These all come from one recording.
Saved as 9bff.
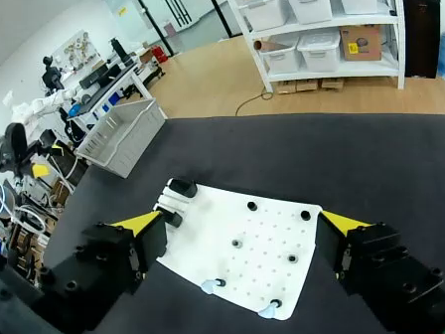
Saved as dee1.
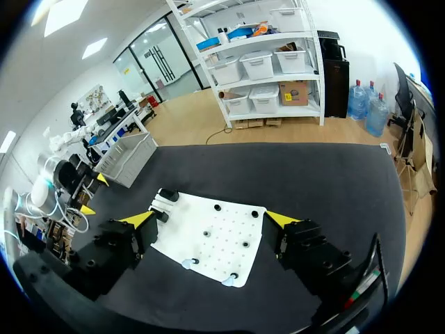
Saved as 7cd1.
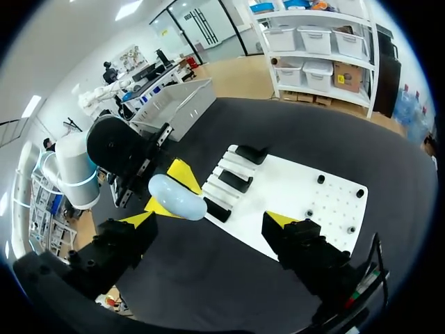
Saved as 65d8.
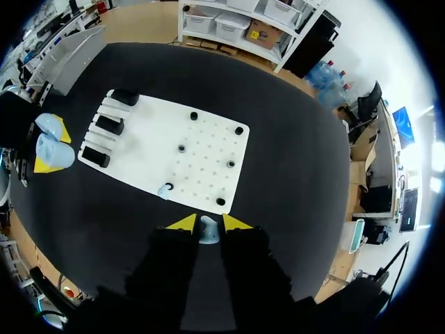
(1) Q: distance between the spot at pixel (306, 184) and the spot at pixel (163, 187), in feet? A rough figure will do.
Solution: A straight line from the spot at pixel (306, 184) to the spot at pixel (163, 187) would be 1 foot long.
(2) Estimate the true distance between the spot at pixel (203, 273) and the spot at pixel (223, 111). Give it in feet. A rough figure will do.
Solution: The real-world distance between the spot at pixel (203, 273) and the spot at pixel (223, 111) is approximately 1 foot.
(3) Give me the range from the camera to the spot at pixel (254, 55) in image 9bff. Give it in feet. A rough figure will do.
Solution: The camera sees the spot at pixel (254, 55) in image 9bff at a depth of 5 feet.
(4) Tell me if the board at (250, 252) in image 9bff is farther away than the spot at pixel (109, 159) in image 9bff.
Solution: No.
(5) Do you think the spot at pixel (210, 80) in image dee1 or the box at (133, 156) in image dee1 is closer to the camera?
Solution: For the spot at pixel (210, 80) in image dee1 versus the box at (133, 156) in image dee1, closer to the camera is the box at (133, 156) in image dee1.
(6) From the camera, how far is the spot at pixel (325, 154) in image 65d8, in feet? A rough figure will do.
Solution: The depth of the spot at pixel (325, 154) in image 65d8 is 1 foot.
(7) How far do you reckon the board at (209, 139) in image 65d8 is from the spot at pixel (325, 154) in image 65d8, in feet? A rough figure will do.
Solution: Straight-line distance, the board at (209, 139) in image 65d8 to the spot at pixel (325, 154) in image 65d8: 1 foot.
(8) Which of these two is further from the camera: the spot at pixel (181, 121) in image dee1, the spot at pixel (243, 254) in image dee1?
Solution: Of the spot at pixel (181, 121) in image dee1 and the spot at pixel (243, 254) in image dee1, the more distant from the viewpoint is the spot at pixel (181, 121) in image dee1.
